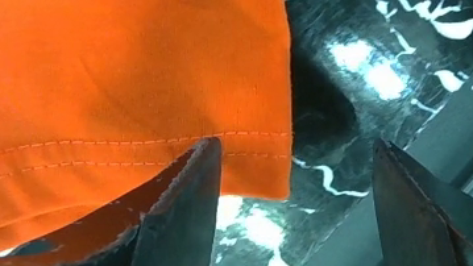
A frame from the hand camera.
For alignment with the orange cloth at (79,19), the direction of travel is left.
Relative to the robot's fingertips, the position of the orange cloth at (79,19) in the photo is higher.
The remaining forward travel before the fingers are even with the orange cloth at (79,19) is 1.7 cm.
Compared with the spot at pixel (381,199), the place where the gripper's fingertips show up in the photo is higher.
